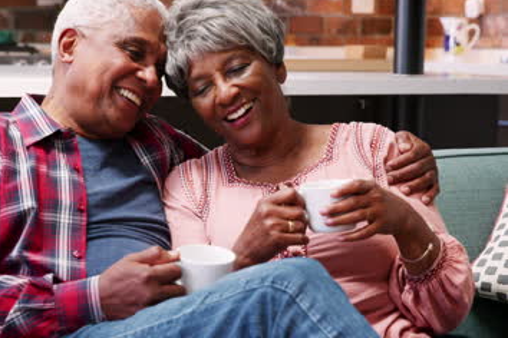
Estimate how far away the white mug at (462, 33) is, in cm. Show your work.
Edges: (442, 35), (480, 35)
Physical span ≈ 21.0 cm
Span in the image = 480 - 442 = 38 px
Focal length ≈ 940 px
Distance from the camera = focal length * physical span / span in the image = 940 * 21.0 / 38 = 519.5 cm
